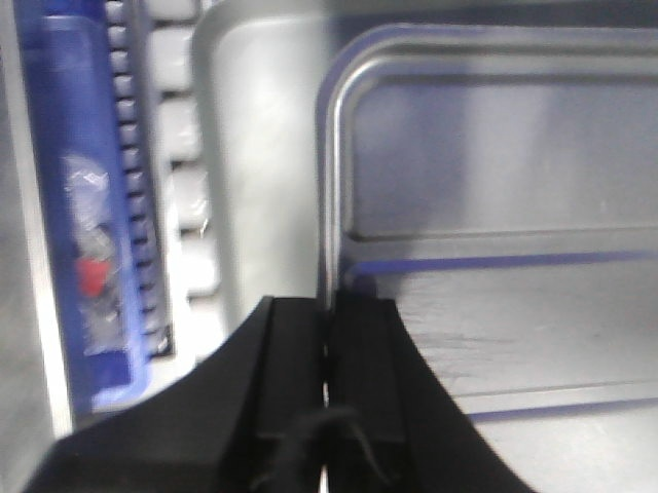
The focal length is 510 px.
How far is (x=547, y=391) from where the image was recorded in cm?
14.5

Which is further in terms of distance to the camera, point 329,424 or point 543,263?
point 543,263

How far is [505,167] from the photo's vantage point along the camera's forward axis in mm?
124

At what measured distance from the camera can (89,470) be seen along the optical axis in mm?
52

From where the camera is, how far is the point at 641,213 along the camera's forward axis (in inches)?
5.23

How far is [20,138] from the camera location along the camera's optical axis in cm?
23.0

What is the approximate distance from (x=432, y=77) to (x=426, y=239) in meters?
0.039

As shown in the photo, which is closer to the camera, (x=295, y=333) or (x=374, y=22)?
(x=295, y=333)

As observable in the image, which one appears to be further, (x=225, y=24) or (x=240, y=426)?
(x=225, y=24)

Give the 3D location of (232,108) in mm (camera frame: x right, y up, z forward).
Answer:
(-42, 58, 254)

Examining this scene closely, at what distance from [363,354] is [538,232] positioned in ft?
0.219

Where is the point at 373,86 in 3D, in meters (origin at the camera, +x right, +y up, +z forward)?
(0.013, 0.031, 0.114)

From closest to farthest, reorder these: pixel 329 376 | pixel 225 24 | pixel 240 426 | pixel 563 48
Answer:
pixel 240 426, pixel 329 376, pixel 563 48, pixel 225 24

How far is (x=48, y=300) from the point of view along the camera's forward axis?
228 millimetres

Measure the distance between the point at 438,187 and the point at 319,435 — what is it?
0.228 feet

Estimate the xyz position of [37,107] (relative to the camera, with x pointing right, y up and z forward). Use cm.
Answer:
(-13.3, 5.6, 24.4)

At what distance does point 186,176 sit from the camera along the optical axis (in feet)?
0.804

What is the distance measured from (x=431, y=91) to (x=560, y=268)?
5.9 cm

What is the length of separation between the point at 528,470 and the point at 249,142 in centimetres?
18.2

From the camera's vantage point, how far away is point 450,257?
128 millimetres

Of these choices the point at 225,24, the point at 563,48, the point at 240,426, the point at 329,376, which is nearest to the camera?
the point at 240,426

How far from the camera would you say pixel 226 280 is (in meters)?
0.252

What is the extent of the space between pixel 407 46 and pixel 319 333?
64 mm
